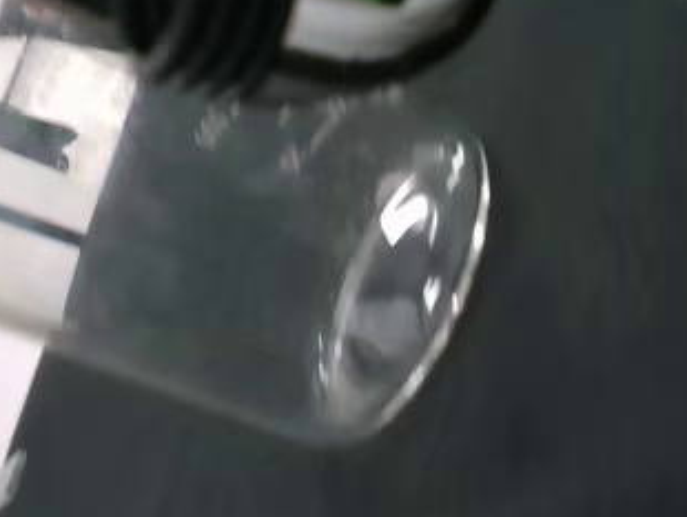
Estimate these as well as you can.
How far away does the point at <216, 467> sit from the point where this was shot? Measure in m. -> about 0.295 m
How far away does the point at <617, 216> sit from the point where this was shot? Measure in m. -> about 0.182 m
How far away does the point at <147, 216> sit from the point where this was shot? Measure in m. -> about 0.206 m
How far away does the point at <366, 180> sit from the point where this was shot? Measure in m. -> about 0.216 m
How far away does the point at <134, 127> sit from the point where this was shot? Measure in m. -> about 0.201 m
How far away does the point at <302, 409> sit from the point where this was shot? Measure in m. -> about 0.224 m
